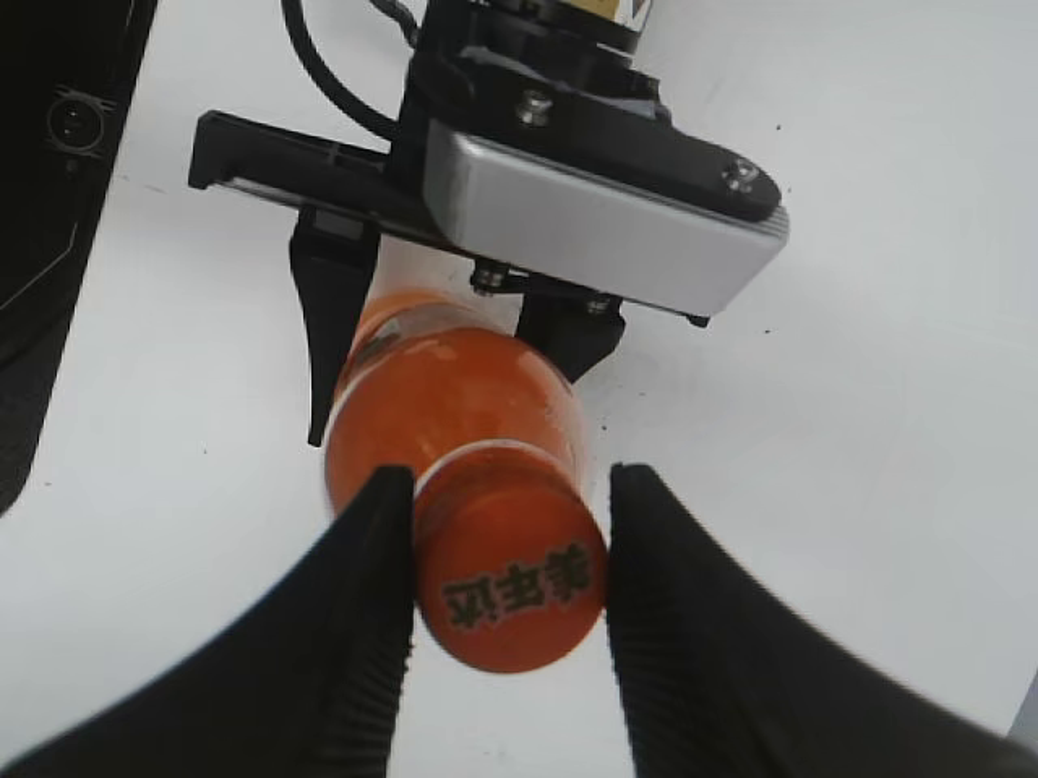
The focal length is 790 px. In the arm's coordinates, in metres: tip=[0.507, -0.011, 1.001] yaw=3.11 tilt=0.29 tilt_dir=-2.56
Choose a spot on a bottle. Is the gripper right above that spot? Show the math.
Bottle: pixel (448, 397)
Spot straight below the gripper: (515, 526)
Error right in the image ≈ 0.000 m
Error up in the image ≈ 0.004 m
Image right, in the arm's axes = (cos(yaw), sin(yaw)) = (cos(3.11), sin(3.11)) = (-1.000, 0.032)
Image up, in the arm's axes = (-sin(yaw), cos(yaw)) = (-0.032, -1.000)
Move = error right × image right + error up × image up = 0.000 × (-1.000, 0.032) + 0.004 × (-0.032, -1.000) = (0.000, -0.004) m
Goal = tip + move = (0.507, -0.011) + (0.000, -0.004) = (0.507, -0.015) m
Length of the move = √(0.000² + (-0.004)²) = 0.004 m
Lined up (within 0.02 m)? 0.004 < 0.02, so yes
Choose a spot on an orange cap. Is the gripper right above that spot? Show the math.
Orange cap: pixel (510, 547)
Spot straight below the gripper: (515, 526)
Error right in the image ≈ -0.002 m
Error up in the image ≈ 0.000 m
Image right, in the arm's axes = (cos(yaw), sin(yaw)) = (cos(3.11), sin(3.11)) = (-1.000, 0.032)
Image up, in the arm's axes = (-sin(yaw), cos(yaw)) = (-0.032, -1.000)
Move = error right × image right + error up × image up = -0.002 × (-1.000, 0.032) + 0.000 × (-0.032, -1.000) = (0.002, 0.000) m
Goal = tip + move = (0.507, -0.011) + (0.002, 0.000) = (0.509, -0.011) m
Length of the move = √(0.002² + 0.000²) = 0.002 m
Lined up (within 0.02 m)? 0.002 < 0.02, so yes
